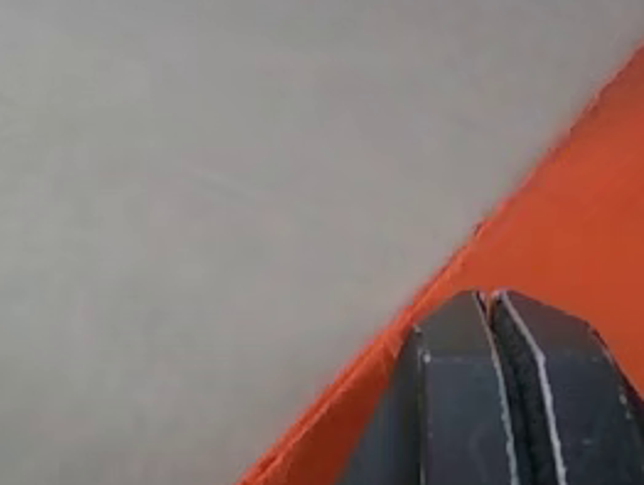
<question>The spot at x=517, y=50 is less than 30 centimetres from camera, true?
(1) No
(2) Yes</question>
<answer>2</answer>
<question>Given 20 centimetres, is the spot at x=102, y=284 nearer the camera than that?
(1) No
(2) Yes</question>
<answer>2</answer>
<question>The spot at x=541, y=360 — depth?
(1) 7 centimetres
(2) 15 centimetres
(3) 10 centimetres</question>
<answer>1</answer>
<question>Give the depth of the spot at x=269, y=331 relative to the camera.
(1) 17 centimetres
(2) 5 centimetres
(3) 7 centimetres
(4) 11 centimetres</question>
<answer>4</answer>
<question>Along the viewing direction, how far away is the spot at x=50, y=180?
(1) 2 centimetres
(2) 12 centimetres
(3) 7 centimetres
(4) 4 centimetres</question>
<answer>2</answer>
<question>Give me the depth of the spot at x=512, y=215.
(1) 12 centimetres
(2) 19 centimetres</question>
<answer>1</answer>
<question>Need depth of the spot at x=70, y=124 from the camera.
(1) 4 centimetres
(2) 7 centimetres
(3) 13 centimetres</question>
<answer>3</answer>
